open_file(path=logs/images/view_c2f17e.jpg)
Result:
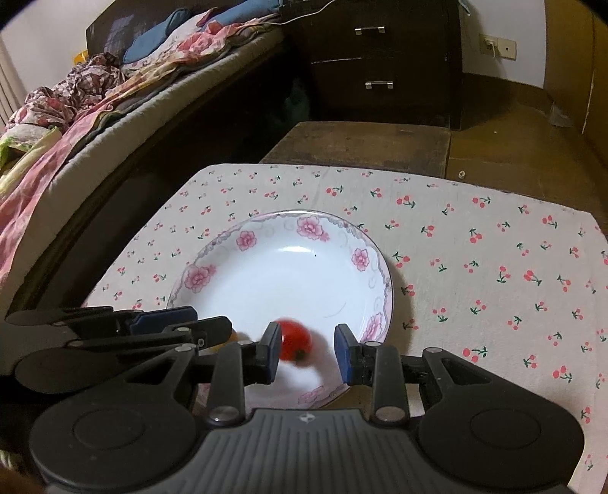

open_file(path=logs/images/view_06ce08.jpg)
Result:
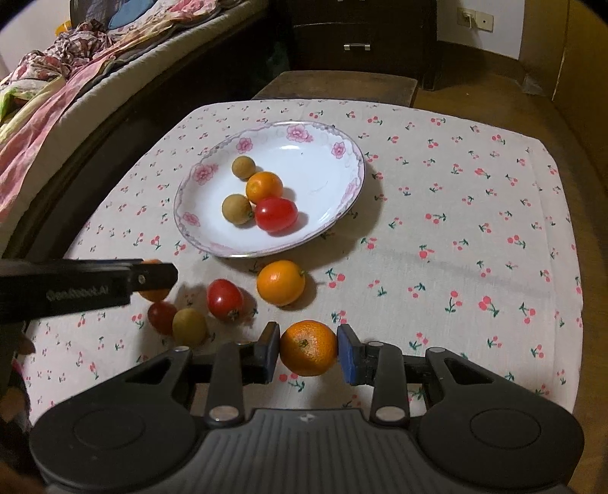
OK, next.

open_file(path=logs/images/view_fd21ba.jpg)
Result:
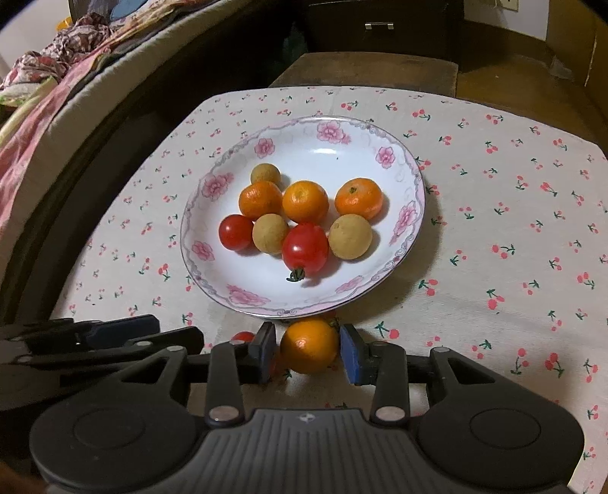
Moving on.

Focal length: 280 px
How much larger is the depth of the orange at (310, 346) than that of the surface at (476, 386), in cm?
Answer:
~7 cm
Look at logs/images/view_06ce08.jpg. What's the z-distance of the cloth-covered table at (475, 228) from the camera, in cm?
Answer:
~22 cm
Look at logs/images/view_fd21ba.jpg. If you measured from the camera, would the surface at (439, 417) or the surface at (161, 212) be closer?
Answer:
the surface at (439, 417)
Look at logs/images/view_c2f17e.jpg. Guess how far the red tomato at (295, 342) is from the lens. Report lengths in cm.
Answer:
~20 cm
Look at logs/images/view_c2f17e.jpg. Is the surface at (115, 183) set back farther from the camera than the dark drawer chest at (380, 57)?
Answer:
no
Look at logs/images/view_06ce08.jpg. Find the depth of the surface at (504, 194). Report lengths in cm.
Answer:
~23 cm
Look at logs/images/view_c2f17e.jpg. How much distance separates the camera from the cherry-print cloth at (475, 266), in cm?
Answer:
~21 cm
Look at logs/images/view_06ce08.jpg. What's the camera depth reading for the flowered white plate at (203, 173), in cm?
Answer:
~29 cm
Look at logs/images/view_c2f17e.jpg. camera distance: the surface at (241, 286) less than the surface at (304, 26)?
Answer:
yes
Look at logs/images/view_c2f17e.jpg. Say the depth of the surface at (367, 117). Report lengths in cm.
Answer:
~89 cm
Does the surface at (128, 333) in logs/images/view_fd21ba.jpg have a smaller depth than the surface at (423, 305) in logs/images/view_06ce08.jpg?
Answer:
yes
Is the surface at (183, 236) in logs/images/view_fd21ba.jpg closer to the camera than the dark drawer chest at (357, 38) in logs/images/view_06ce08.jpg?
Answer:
yes
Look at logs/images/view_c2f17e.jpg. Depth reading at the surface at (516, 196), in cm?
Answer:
~23 cm
